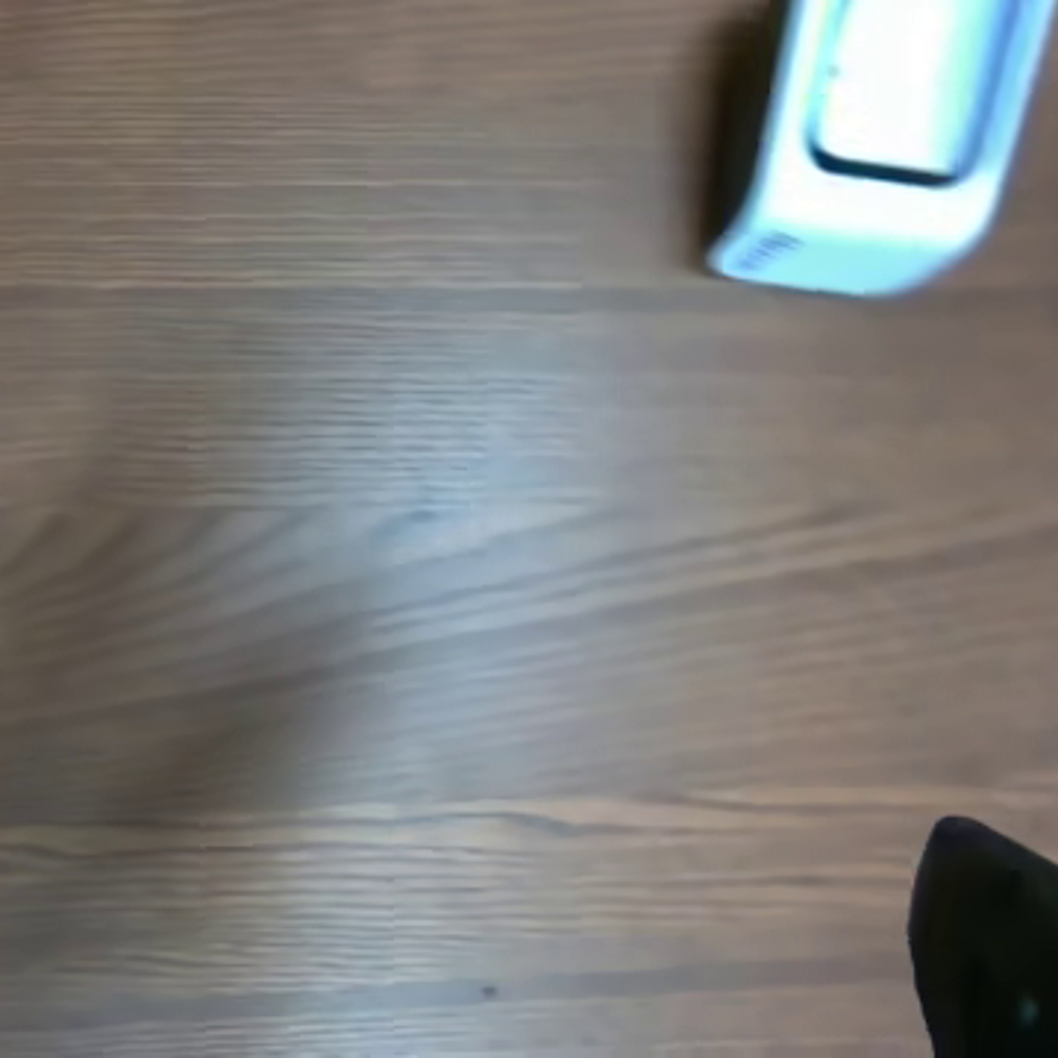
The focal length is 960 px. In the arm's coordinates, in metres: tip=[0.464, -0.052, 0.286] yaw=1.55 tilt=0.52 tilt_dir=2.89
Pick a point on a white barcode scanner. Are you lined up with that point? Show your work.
White barcode scanner: at (889, 142)
Where the gripper would land: (303, 651)
Gap right in the image ~ 0.207 m
Gap up in the image ~ 0.189 m
Image right, in the arm's axes = (cos(yaw), sin(yaw)) = (cos(1.55), sin(1.55)) = (0.021, 1.000)
Image up, in the arm's axes = (-sin(yaw), cos(yaw)) = (-1.000, 0.021)
Move = gap right * image right + gap up * image up = 0.207 * (0.021, 1.000) + 0.189 * (-1.000, 0.021) = (-0.185, 0.211) m
New position = tip + move = (0.464, -0.052) + (-0.185, 0.211) = (0.279, 0.159) m
Length of the move = sqrt((-0.185)**2 + 0.211**2) = 0.281 m
Lined up (within 0.02 m)? 0.281 >= 0.02, so no
